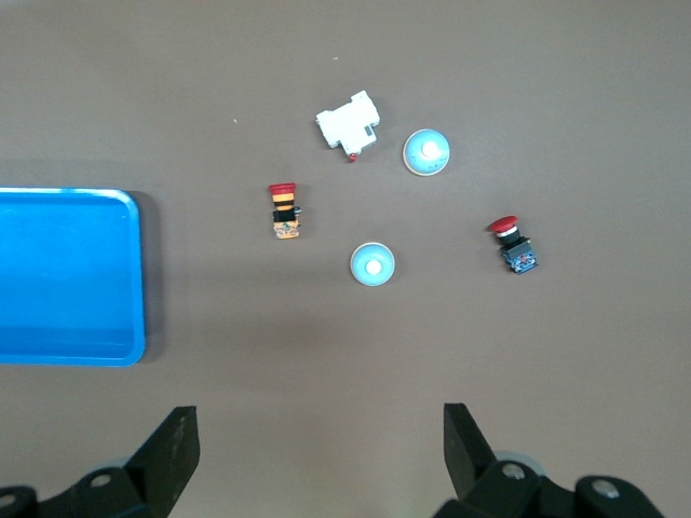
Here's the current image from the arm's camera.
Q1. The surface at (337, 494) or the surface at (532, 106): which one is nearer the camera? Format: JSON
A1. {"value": "surface at (532, 106)"}

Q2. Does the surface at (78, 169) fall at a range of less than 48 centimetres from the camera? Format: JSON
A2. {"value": false}

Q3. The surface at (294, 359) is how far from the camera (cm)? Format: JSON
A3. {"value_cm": 64.1}

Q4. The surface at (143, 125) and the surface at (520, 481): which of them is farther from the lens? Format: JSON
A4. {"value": "surface at (143, 125)"}

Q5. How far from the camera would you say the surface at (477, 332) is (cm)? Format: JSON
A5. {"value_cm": 62.6}

